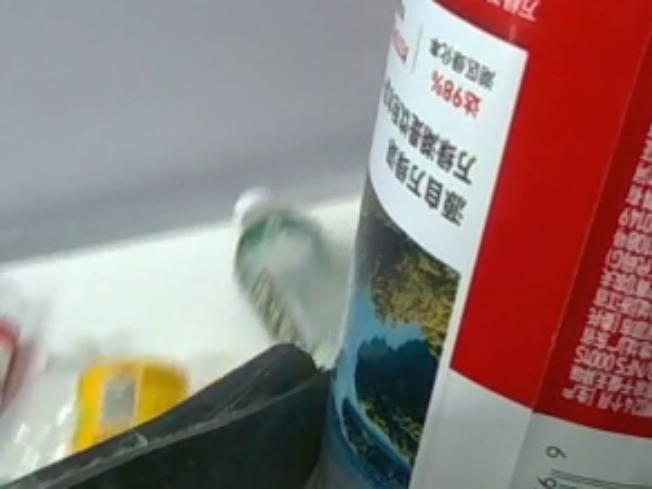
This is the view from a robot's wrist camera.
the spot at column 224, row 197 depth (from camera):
78.5 cm.
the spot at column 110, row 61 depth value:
69.3 cm.
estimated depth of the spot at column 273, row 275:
62.3 cm.
